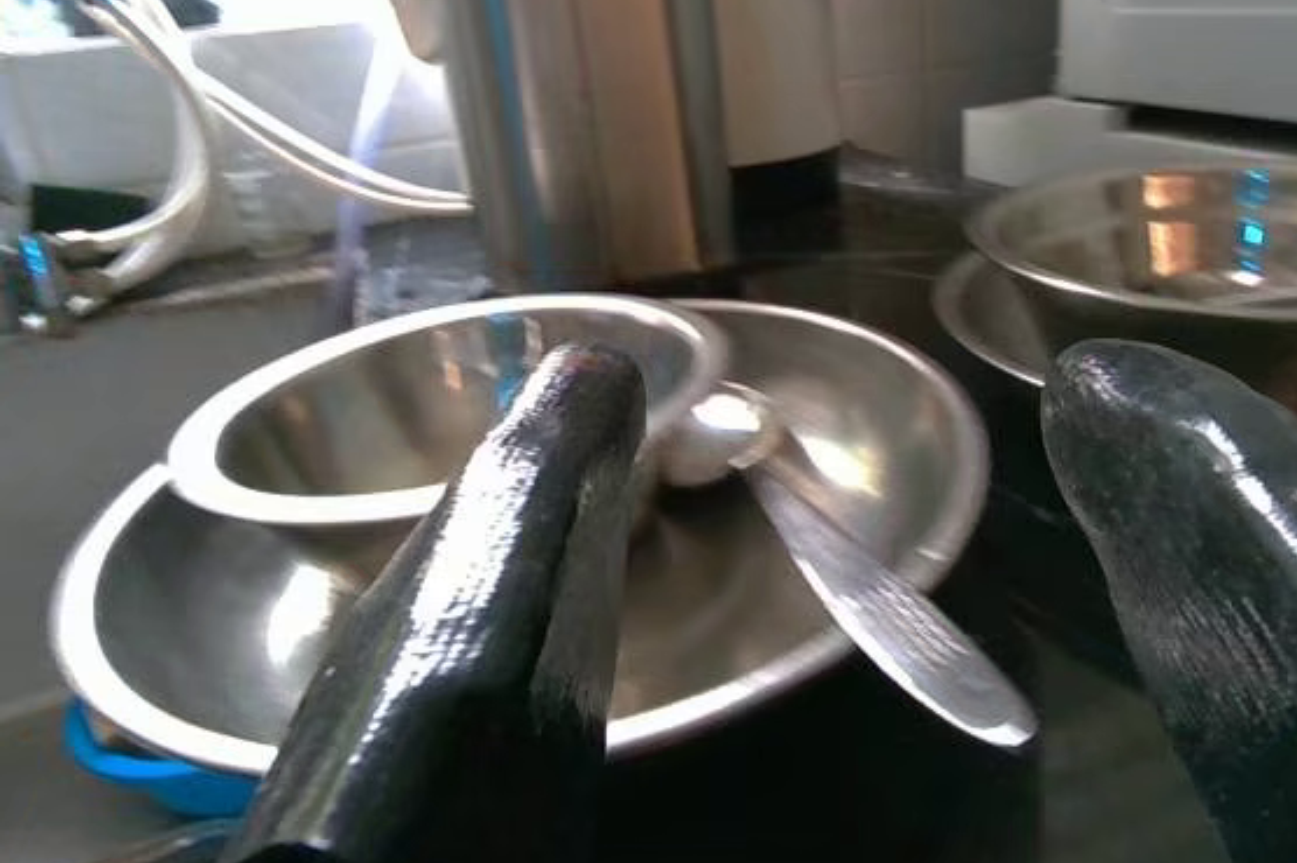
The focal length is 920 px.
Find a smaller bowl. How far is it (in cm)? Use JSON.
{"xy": [344, 434], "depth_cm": 22.4}
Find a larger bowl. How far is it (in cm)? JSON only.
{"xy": [194, 616], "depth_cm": 17.0}
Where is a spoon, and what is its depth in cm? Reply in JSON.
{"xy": [733, 430], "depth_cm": 21.9}
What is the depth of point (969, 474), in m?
0.179
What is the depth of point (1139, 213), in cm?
28.4
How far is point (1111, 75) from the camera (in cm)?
50.4
